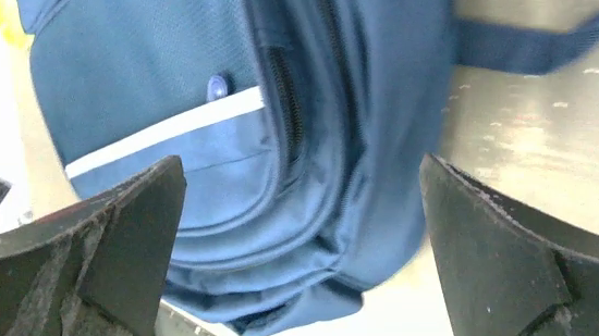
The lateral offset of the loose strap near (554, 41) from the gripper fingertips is 115 mm right.
